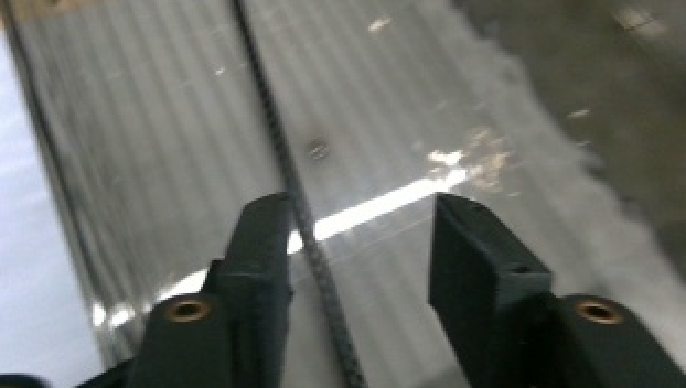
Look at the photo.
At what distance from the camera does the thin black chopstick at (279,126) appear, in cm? 19.4 cm
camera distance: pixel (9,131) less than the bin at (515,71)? yes
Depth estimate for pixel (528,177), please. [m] 0.198 m
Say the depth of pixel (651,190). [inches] 7.3 in
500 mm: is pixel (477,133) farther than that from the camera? no
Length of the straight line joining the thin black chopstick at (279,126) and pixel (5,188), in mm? 105 mm
